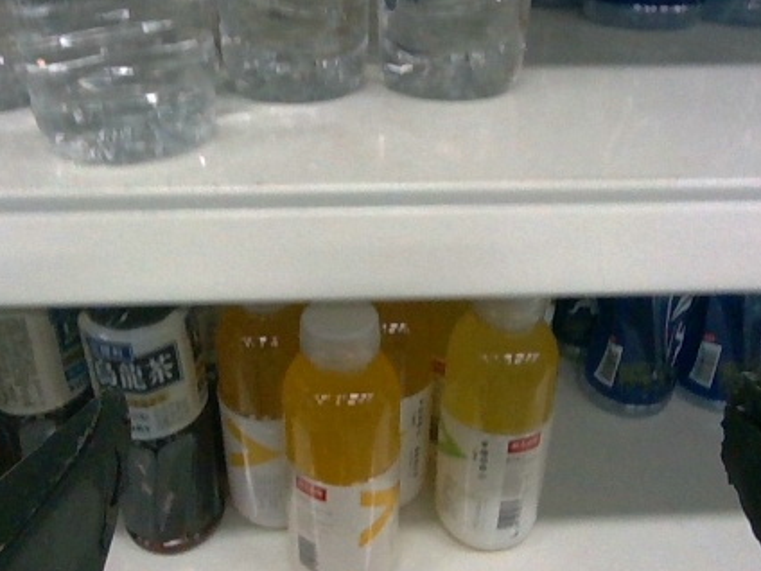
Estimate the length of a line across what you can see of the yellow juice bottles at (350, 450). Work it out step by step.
Actual size ≈ 5.9 cm
Opposite edges: (288, 450), (399, 450)
Apparent size = 399 - 288 = 111 px
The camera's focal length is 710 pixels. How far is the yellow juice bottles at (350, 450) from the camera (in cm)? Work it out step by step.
Distance from the camera = focal length * actual size / apparent size = 710 * 5.9 / 111 = 37.7 cm
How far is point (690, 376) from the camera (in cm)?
57.3
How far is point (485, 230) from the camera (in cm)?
22.3
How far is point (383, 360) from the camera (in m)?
0.37
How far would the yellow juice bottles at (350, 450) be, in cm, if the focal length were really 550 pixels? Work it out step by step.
Distance from the camera = focal length * actual size / apparent size = 550 * 5.9 / 111 = 29.2 cm
